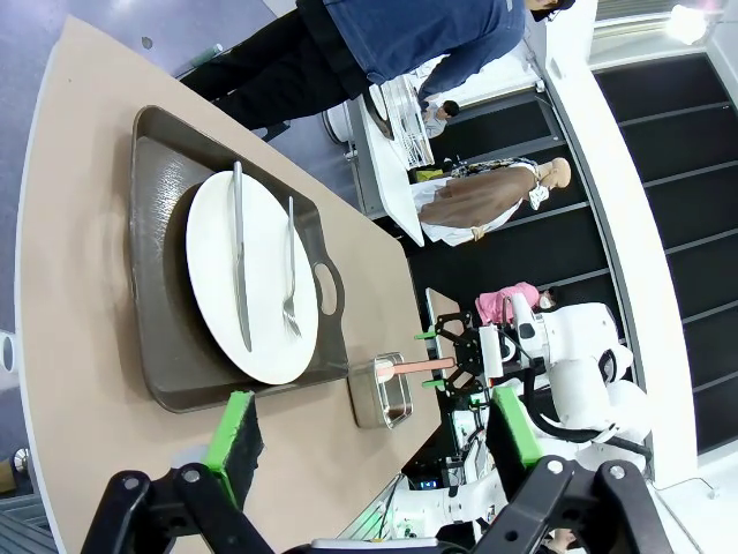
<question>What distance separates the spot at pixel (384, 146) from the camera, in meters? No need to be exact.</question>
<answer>1.60 meters</answer>
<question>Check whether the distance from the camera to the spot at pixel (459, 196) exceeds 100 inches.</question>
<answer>Nope</answer>
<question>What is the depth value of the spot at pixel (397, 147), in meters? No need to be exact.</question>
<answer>1.82 meters</answer>
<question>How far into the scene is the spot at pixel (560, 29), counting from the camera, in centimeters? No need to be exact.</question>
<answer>332 centimeters</answer>
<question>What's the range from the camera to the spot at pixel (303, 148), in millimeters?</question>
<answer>2501 millimeters</answer>
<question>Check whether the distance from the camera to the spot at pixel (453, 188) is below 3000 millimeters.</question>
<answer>Yep</answer>
